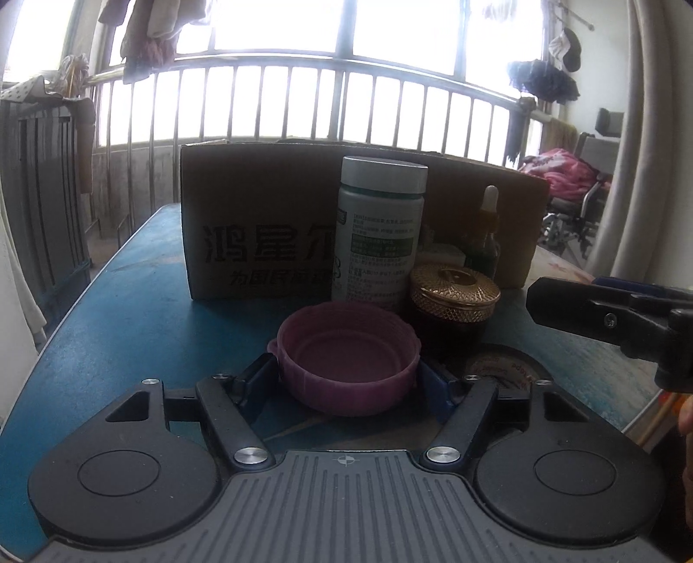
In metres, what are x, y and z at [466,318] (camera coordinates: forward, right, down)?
(0.161, 0.060, 0.019)

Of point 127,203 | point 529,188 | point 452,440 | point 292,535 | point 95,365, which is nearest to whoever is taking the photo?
point 292,535

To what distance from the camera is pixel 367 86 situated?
147.7cm

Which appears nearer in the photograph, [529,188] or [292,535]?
[292,535]

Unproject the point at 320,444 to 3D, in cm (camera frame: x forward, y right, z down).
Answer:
(12.0, -1.3, 6.6)

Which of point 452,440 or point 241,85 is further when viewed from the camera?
point 241,85

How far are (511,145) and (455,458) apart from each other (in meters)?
2.12

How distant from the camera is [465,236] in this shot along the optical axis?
217 mm

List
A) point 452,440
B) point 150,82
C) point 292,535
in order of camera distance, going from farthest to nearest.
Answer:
point 150,82 > point 452,440 > point 292,535

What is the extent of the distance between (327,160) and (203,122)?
5.323 ft

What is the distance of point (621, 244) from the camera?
0.77 meters

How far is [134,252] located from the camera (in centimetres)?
27.4

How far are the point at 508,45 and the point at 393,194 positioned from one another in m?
2.25

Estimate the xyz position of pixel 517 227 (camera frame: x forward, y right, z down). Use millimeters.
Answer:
(238, 136, -46)

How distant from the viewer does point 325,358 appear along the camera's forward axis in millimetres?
145

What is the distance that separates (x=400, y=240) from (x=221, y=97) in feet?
5.45

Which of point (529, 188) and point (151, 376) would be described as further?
point (529, 188)

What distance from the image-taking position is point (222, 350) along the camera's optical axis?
0.17m

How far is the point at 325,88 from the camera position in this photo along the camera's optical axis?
1.45 metres

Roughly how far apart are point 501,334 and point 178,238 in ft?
1.06

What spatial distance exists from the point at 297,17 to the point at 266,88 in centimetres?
52.7

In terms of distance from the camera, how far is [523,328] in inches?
8.51

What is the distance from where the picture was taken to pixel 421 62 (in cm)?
156.0
